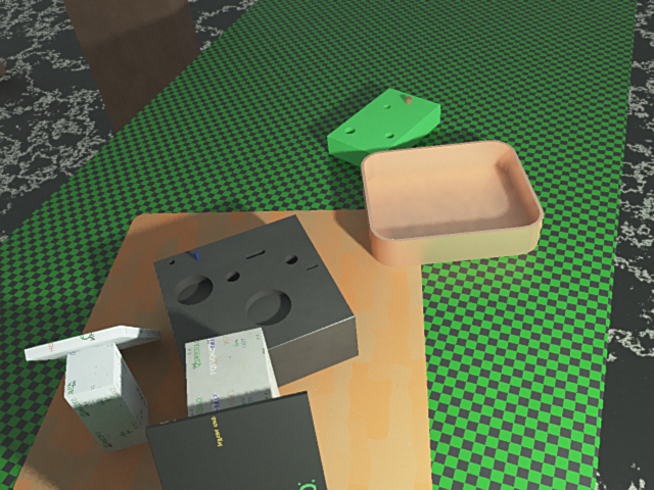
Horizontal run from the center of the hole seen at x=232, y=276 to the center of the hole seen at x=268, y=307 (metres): 0.068 m
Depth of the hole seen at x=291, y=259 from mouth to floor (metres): 0.015 m
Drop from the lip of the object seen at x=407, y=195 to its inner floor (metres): 0.043 m
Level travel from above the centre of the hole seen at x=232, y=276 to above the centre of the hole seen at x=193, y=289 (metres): 0.048 m
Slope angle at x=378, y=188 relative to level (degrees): 0 degrees
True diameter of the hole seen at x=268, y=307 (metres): 0.053 m
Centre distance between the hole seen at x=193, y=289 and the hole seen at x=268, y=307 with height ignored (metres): 0.096 m
